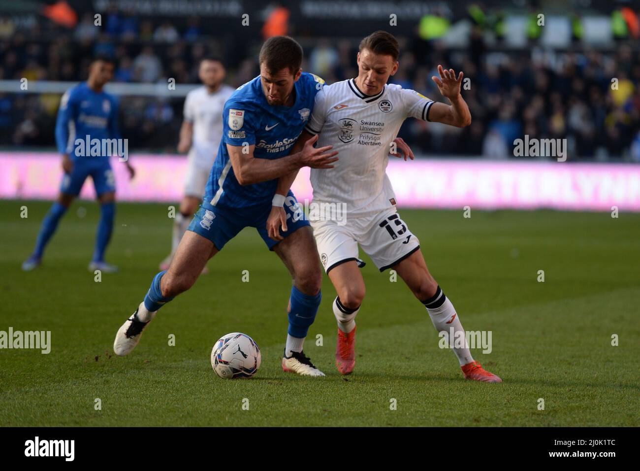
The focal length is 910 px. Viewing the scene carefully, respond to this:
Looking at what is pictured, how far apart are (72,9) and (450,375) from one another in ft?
76.1

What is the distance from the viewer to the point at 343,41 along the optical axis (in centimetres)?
2573

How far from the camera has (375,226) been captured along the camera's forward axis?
5965mm

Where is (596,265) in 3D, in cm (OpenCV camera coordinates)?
(381, 41, 1256)

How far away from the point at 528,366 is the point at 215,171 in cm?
254

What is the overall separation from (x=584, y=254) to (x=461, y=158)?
25.3 feet

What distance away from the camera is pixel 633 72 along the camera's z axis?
24.7 meters

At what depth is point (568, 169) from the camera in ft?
67.9

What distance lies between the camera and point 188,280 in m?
5.88

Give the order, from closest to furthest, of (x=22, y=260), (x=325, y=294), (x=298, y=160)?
1. (x=298, y=160)
2. (x=325, y=294)
3. (x=22, y=260)

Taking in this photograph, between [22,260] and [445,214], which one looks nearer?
[22,260]

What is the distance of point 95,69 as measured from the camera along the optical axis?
10984 mm

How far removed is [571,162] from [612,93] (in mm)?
4550

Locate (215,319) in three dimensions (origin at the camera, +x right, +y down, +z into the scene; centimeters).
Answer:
(-93, 75, 813)

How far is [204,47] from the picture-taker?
24750mm

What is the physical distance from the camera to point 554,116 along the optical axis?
23266mm

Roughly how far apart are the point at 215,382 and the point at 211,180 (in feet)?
4.36

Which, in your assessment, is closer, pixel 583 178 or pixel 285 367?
pixel 285 367

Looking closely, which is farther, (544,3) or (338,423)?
(544,3)

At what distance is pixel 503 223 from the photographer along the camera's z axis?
1841 centimetres

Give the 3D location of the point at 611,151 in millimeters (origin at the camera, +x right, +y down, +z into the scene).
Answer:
(7102, -2059, 22250)
